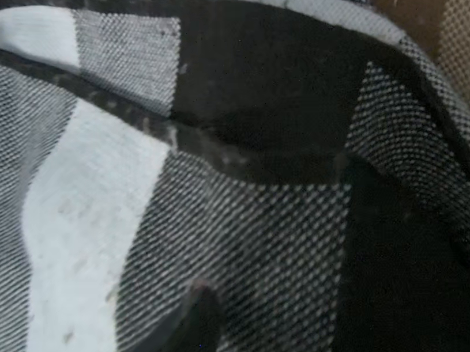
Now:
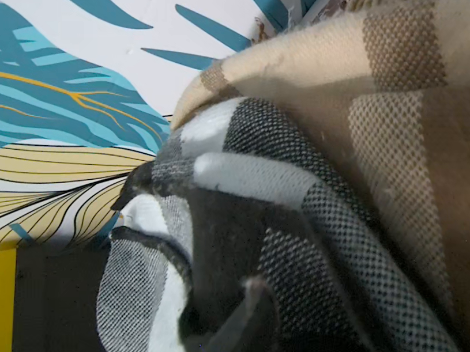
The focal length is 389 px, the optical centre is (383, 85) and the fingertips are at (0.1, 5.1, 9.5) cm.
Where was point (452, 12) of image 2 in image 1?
out of view
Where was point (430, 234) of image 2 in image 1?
out of view
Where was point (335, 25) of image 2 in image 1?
out of view
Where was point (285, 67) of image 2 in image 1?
out of view
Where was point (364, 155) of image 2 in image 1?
[459, 25]
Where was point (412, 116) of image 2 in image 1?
out of view
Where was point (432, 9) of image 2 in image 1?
out of view
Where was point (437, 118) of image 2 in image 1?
out of view
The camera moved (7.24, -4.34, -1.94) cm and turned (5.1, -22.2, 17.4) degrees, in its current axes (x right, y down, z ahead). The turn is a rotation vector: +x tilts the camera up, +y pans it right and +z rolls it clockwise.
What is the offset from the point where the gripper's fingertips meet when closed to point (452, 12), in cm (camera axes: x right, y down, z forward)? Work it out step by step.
Match in image 1: out of view, so can't triangulate
Estimated depth ≈ 11.5 cm
Right of the camera ≈ 2.0 cm
Down from the camera ≈ -2.0 cm
Offset = (right, down, depth) − fingertips = (2.0, -2.0, 11.5) − (0.1, 5.1, 9.5) = (1.9, -7.1, 2.0) cm
If I closed now, would that point be between the fingertips? no
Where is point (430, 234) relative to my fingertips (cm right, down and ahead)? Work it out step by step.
Match in image 1: out of view, so can't triangulate
Estimated depth ≈ 11.6 cm
Right of the camera ≈ 1.4 cm
Down from the camera ≈ 4.1 cm
Offset = (right, down, depth) − fingertips = (1.4, 4.1, 11.6) − (0.1, 5.1, 9.5) = (1.3, -1.0, 2.1) cm
If I closed now, would that point be between the fingertips? no
